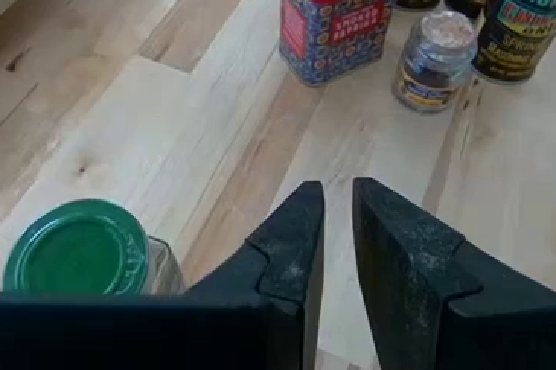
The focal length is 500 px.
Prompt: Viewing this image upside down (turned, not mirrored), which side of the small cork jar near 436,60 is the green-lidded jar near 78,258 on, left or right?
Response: right

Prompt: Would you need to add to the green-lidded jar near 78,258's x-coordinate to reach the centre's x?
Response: yes

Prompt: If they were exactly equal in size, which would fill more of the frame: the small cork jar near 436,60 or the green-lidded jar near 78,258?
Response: the green-lidded jar

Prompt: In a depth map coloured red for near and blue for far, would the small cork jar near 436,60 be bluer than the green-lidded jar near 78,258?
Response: yes

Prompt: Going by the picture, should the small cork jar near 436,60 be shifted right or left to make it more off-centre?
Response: right

